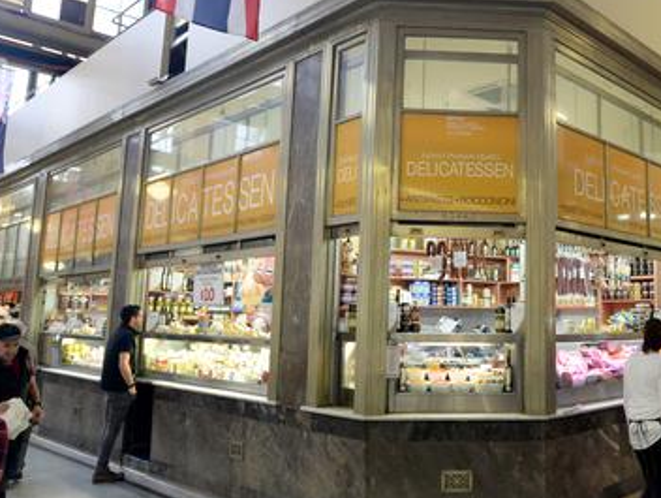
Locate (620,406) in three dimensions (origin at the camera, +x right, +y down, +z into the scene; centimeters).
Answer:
(252, 137, 559)

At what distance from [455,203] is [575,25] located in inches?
77.7

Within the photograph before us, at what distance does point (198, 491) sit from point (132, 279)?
3049 mm

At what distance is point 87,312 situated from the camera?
10.1 meters

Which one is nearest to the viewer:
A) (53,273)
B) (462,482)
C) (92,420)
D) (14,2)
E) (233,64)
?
(462,482)

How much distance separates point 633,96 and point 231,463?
522cm

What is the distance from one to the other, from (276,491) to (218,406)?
108 cm

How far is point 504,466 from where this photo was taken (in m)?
4.74

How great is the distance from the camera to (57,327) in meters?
10.7

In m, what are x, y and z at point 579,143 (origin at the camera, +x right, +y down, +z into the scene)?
(2.18, -0.92, 5.60)

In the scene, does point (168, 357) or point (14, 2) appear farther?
point (14, 2)

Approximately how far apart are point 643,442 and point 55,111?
10192 millimetres

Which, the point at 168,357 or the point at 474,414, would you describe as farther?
the point at 168,357

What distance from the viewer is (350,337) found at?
17.7 feet

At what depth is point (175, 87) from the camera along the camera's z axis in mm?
7737

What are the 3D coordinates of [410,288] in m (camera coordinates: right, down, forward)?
(0.65, 0.31, 5.31)

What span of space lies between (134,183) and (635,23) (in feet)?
20.2

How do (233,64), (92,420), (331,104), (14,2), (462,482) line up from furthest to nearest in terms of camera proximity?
(14,2) > (92,420) > (233,64) > (331,104) > (462,482)

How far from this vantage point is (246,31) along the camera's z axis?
546cm

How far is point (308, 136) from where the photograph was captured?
5.87m

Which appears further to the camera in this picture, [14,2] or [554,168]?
[14,2]

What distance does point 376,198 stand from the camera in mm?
5094

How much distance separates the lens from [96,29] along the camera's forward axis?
1464cm
